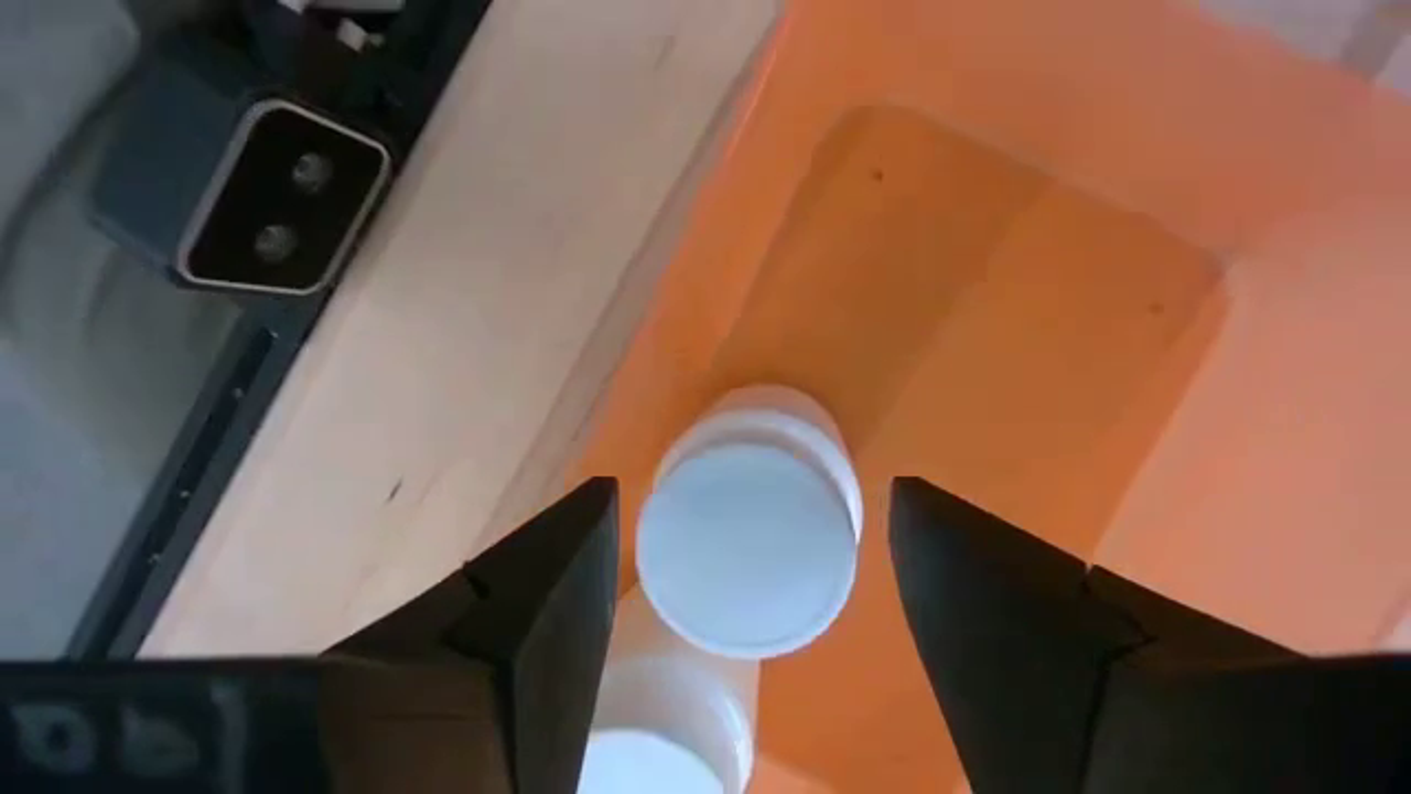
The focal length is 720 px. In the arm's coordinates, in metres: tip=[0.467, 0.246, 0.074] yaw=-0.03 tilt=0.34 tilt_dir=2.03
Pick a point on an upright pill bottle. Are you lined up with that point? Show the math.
Upright pill bottle: at (748, 543)
Where the gripper would land: (768, 517)
Gap right in the picture: about -0.003 m
Gap up in the picture: about -0.003 m
Picture right, in the arm's axes = (cos(yaw), sin(yaw)) = (cos(-0.03), sin(-0.03)) = (1.000, -0.030)
Picture up, in the arm's axes = (-sin(yaw), cos(yaw)) = (0.030, 1.000)
Move = gap right * picture right + gap up * picture up = -0.003 * (1.000, -0.030) + (-0.003) * (0.030, 1.000) = (-0.003, -0.003) m
Target = tip + move = (0.467, 0.246) + (-0.003, -0.003) = (0.464, 0.243) m
Distance to move = sqrt((-0.003)^2 + (-0.003)^2) = 0.004 m
Lined up (within 0.02 m)? 0.004 < 0.02, so yes
